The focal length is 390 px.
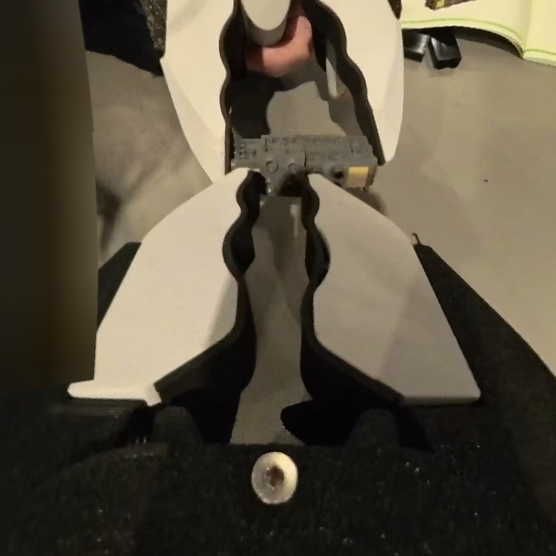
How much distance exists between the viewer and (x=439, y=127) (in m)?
0.230

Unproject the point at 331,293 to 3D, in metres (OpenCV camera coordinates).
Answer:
(0.011, 0.002, 0.083)

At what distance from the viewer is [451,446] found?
62mm

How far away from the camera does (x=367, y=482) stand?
55 millimetres

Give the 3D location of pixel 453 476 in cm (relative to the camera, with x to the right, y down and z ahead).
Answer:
(2.2, 2.4, 5.6)

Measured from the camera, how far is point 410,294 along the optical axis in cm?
8.3

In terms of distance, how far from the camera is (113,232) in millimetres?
228

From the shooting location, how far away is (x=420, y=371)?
2.78 inches

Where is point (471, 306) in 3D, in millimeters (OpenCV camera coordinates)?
(39, 5, 81)

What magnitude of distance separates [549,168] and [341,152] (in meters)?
0.159

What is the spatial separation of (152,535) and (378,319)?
0.048 meters

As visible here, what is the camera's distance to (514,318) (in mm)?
209

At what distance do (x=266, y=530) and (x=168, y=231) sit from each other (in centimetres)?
6.7

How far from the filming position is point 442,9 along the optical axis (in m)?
0.231

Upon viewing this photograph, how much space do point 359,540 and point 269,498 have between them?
0.048 feet

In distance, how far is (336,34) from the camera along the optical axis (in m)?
0.143
